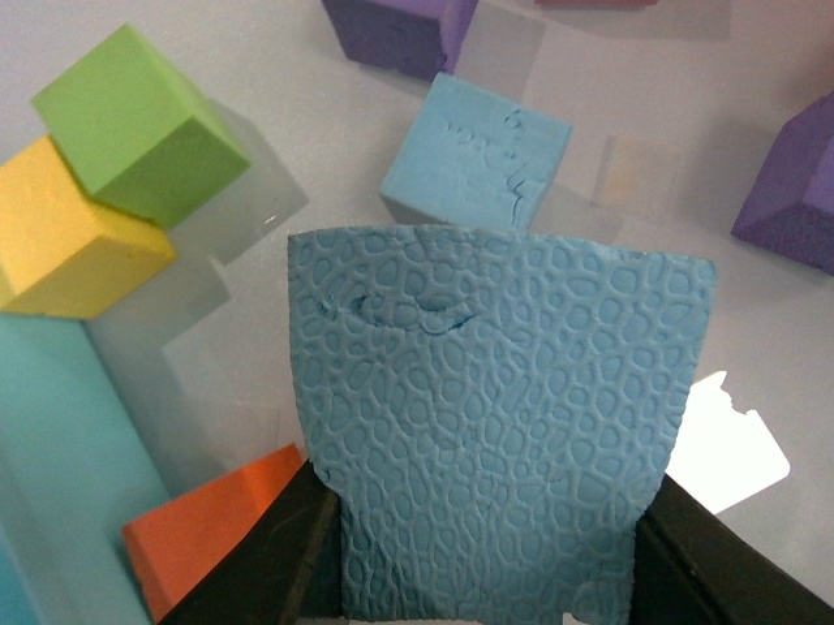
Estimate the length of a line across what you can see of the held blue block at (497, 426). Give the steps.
True size ≈ 5.4 cm
Endpoints: (300, 418), (676, 434)
Size in the image = √((676 - 300)² + (434 - 418)²) = 376 px
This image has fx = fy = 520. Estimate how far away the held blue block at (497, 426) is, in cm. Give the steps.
Depth = focal length · true size / size in the image = 520 · 5.4 / 376 = 7.5 cm
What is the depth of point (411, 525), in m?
0.08
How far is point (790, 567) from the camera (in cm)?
23.7
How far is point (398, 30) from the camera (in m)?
0.24
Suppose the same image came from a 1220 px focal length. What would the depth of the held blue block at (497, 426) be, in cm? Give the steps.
Depth = focal length · true size / size in the image = 1220 · 5.4 / 376 = 17.5 cm
